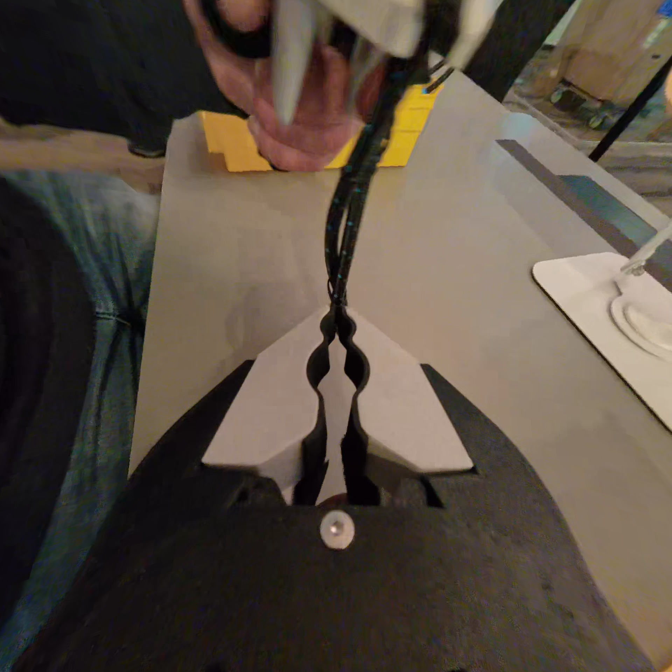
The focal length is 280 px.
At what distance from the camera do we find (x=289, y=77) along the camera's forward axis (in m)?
0.087

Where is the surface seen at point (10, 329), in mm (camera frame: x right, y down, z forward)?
(-223, -5, 193)

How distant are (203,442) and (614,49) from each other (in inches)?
165.40

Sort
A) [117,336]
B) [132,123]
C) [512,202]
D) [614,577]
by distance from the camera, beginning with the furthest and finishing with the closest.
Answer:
[512,202] > [117,336] > [132,123] > [614,577]

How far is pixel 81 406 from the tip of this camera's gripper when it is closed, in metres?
0.219

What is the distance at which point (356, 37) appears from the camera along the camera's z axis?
106mm

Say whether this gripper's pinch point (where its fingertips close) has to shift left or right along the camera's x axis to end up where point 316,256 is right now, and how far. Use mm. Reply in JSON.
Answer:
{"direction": "left", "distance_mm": 22}

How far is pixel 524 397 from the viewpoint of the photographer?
242 mm

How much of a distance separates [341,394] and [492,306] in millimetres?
195

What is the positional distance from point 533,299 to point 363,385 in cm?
31.4

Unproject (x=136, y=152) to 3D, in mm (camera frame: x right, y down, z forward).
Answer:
(-1095, -1007, 1547)

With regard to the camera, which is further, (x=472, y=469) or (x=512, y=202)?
(x=512, y=202)

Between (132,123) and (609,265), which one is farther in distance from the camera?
(609,265)

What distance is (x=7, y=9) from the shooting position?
0.529 ft

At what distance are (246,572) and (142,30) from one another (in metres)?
0.270

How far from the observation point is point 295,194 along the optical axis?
36.3cm

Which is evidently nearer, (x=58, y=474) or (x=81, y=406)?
(x=58, y=474)

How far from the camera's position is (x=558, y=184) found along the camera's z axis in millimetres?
476

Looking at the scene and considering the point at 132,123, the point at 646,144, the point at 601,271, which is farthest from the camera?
the point at 646,144

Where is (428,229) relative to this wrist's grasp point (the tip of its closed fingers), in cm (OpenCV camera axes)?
(11.8, -12.1, 20.7)

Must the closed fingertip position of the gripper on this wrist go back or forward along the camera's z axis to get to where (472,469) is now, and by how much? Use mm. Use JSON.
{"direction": "back", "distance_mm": 89}

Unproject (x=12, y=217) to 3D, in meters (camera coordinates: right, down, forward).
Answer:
(-0.287, -0.105, 0.250)

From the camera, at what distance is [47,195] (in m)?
0.289

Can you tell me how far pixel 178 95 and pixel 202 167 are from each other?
0.633 ft

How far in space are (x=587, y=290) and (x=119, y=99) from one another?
0.476 m

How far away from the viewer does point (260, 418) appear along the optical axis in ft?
0.245

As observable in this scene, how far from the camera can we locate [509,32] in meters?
0.920
